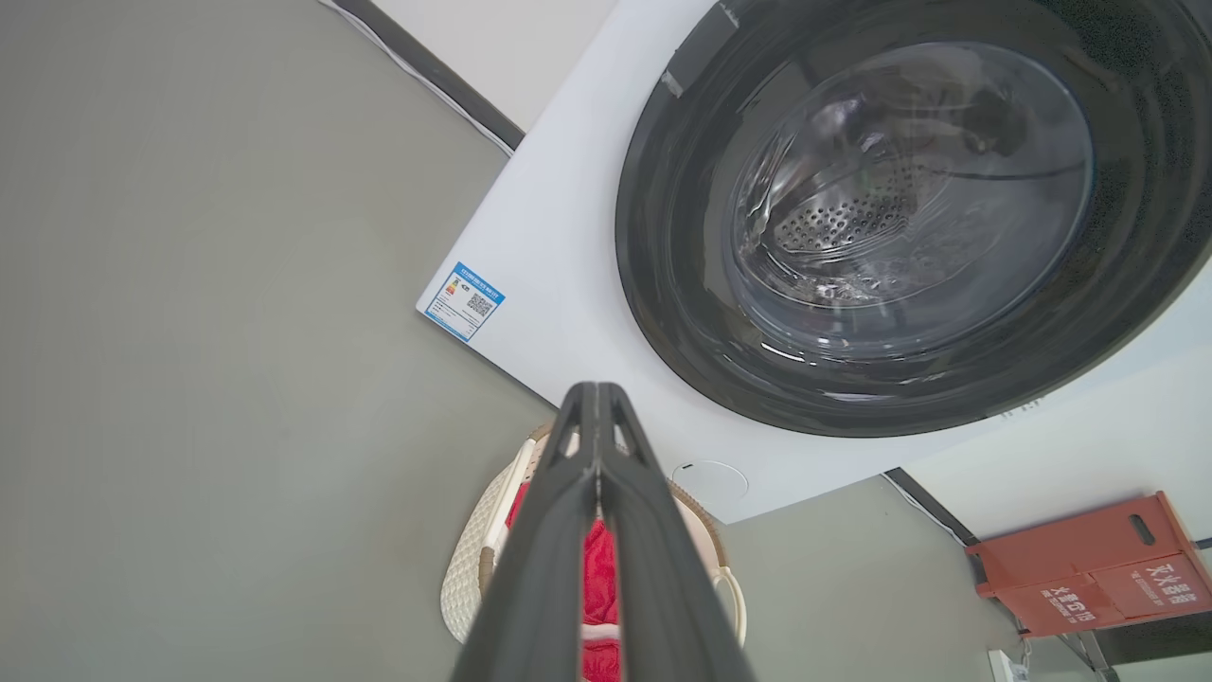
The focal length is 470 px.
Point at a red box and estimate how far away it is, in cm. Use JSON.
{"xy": [1090, 563], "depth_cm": 99.3}
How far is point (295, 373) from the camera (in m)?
0.523
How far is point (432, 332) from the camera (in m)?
0.662
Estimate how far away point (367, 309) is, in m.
0.622
